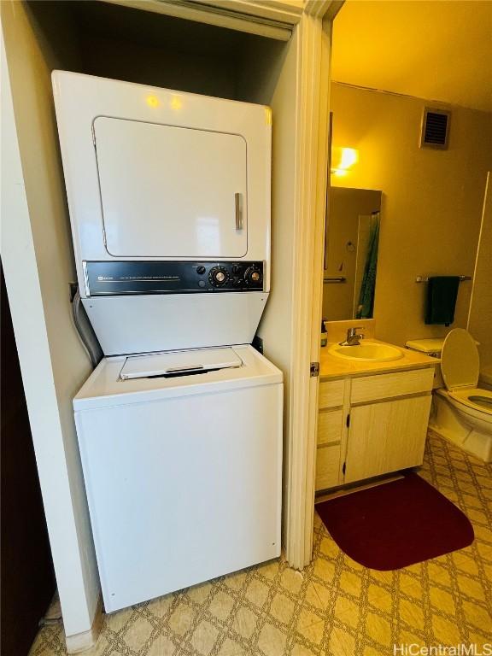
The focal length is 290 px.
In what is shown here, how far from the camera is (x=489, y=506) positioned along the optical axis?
1.67 meters

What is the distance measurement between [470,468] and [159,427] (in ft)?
7.17

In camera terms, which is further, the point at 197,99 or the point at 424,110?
the point at 424,110

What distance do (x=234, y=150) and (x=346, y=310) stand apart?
135cm

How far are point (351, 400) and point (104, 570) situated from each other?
1.31m

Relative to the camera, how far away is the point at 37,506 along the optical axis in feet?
3.76

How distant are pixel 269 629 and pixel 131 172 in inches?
70.7

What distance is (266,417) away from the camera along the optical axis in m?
1.15

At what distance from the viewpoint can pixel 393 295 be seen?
2270 millimetres

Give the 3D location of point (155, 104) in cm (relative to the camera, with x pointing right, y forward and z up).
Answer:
(-33, 104, 80)

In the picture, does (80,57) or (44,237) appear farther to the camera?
(80,57)

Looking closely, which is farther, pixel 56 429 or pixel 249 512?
pixel 249 512

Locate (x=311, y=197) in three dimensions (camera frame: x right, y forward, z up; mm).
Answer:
(240, 1059, 478)

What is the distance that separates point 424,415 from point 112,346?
71.9 inches

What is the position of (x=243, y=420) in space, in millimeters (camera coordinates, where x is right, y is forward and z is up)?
(-12, 1120, -360)

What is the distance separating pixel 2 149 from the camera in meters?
0.77

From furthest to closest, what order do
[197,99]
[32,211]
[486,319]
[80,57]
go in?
[486,319], [80,57], [197,99], [32,211]

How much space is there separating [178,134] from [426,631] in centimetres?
208

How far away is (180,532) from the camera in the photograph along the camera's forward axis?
1.12 m

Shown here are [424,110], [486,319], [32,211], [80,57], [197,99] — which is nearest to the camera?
[32,211]

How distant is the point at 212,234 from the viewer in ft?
3.89

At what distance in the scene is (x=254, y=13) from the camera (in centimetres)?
95

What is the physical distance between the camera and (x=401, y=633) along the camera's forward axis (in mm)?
1085
